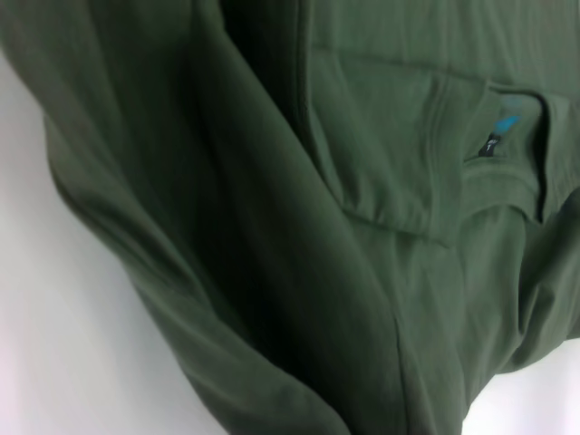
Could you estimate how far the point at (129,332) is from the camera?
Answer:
around 182 mm
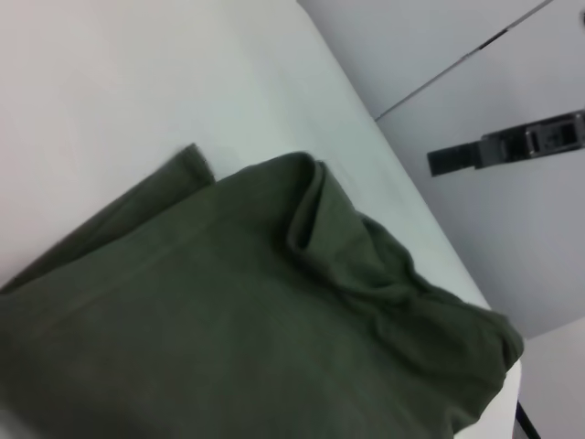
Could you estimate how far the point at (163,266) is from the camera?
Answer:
around 265 mm
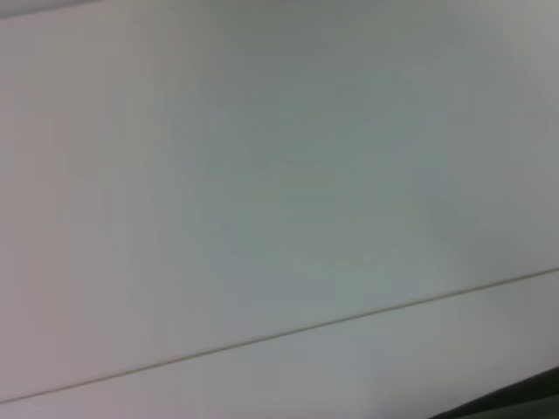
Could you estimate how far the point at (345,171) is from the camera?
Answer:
around 402 mm
